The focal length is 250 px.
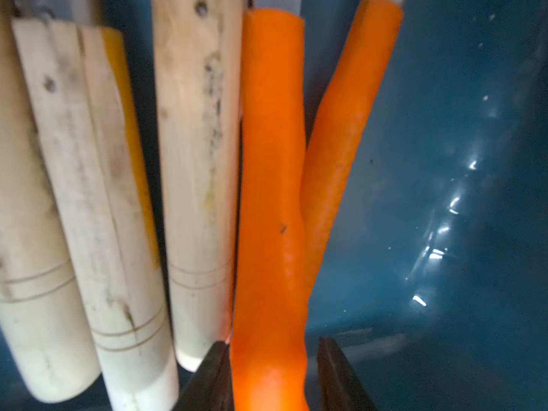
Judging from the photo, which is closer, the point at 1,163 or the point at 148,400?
the point at 1,163

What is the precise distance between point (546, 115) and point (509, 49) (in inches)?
1.10

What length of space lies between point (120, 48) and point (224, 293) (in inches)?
2.87

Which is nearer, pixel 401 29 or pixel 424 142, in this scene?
pixel 401 29

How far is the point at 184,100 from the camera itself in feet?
0.203

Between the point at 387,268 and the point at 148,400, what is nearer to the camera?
the point at 148,400

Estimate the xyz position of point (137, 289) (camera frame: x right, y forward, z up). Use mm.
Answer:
(-44, 81, -25)

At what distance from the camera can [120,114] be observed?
0.211 feet

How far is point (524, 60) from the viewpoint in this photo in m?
0.099

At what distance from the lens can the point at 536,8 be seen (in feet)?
0.305

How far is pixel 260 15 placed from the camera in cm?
6.3

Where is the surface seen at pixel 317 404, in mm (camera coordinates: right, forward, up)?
(23, 128, -95)

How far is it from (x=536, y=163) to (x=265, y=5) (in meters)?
0.118

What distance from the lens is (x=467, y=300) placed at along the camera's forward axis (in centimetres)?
13.0

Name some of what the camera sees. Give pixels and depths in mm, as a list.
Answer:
- orange sickle handle [270, 218]: 75 mm

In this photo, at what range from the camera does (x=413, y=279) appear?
0.146m

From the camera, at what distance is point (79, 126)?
61 millimetres
